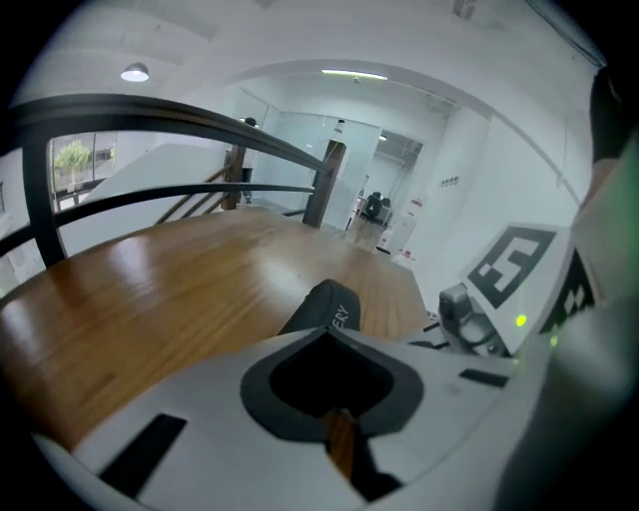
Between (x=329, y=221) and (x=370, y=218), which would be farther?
(x=370, y=218)

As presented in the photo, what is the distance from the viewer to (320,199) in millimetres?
1502

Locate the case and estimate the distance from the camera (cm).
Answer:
(327, 303), 14.7 cm

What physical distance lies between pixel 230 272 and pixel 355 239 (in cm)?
339.8

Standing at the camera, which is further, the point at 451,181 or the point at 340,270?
the point at 451,181

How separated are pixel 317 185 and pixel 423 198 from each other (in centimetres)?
191.4

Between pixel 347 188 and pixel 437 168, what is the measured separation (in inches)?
74.62

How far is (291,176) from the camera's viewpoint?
11.261 ft

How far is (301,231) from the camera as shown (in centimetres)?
46.5

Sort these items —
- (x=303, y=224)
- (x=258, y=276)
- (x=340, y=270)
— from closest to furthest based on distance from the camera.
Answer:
1. (x=258, y=276)
2. (x=340, y=270)
3. (x=303, y=224)

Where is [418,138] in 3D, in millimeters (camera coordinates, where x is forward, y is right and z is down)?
(2230, 1924, -2324)

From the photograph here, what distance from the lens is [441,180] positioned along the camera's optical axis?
1705mm

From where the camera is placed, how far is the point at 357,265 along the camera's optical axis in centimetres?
37.2

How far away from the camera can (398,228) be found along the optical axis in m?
2.376

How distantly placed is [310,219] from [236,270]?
1321 mm

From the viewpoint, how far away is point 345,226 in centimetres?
367.4

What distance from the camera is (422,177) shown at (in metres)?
2.422

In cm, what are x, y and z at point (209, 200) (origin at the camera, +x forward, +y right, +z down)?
(170.7, -152.2, -75.2)
